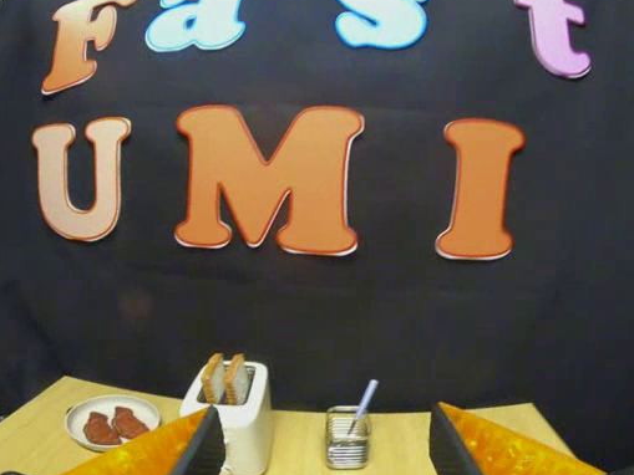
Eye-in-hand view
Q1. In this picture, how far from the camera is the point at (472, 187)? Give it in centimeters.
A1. 67.3 centimeters

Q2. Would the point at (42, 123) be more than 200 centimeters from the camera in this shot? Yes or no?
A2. no

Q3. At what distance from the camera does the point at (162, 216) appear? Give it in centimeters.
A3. 74.9 centimeters

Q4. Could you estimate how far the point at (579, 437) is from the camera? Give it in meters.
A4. 0.705 meters

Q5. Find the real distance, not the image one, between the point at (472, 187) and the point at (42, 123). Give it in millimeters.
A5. 946 millimeters

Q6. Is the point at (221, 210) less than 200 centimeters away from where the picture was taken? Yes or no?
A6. yes

